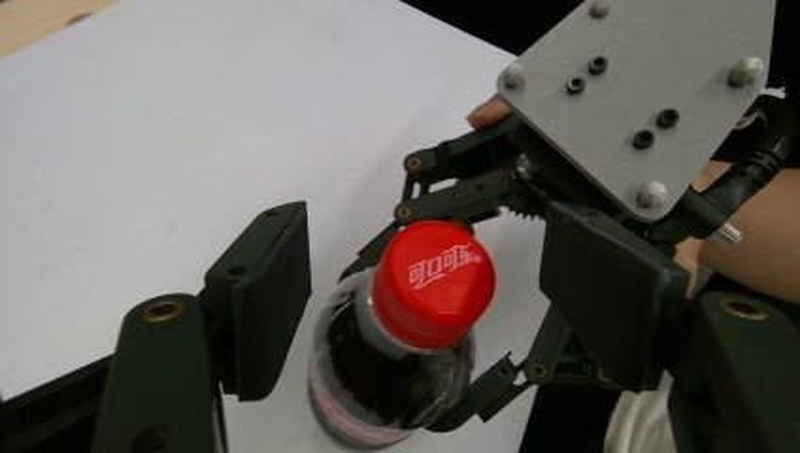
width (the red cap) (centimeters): 3.0
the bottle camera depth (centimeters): 12.7
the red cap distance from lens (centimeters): 10.8
